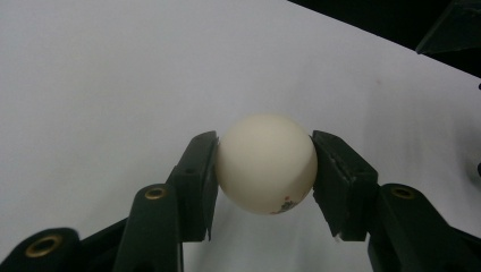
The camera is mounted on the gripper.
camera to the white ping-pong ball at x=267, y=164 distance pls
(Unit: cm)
That's 6.8 cm.
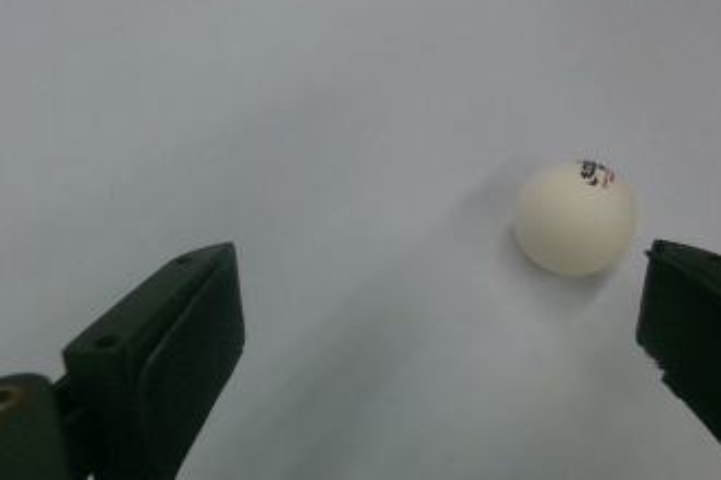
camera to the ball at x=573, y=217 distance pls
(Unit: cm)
That's 14.6 cm.
